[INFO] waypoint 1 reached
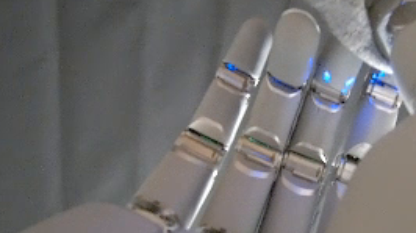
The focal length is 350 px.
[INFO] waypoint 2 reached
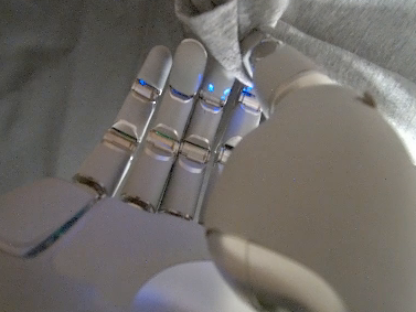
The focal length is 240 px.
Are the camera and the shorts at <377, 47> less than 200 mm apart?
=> Yes.
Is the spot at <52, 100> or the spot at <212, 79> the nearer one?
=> Closer: the spot at <212, 79>
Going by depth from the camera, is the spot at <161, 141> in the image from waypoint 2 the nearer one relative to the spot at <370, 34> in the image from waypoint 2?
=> Yes.
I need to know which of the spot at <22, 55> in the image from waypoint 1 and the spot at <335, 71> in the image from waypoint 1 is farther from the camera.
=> the spot at <22, 55> in the image from waypoint 1
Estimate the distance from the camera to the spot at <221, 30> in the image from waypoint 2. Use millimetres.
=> Depth: 105 mm.
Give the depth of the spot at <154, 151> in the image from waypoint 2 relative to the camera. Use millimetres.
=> Its depth is about 115 mm.
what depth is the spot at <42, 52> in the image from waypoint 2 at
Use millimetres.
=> Its depth is about 311 mm.
